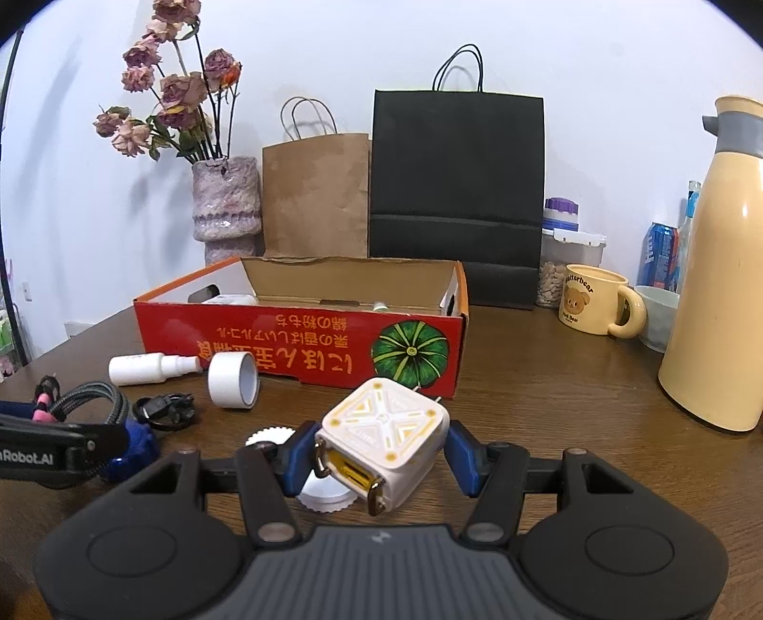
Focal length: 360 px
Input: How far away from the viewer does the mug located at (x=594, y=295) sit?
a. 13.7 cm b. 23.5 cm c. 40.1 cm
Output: c
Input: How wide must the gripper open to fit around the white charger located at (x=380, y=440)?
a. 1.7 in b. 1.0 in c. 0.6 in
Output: a
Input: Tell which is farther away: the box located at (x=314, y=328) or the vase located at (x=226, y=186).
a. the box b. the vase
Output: b
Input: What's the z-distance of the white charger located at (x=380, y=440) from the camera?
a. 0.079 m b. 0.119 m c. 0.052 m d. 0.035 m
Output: b
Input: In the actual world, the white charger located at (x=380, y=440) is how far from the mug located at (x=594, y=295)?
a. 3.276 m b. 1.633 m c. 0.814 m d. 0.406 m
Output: d
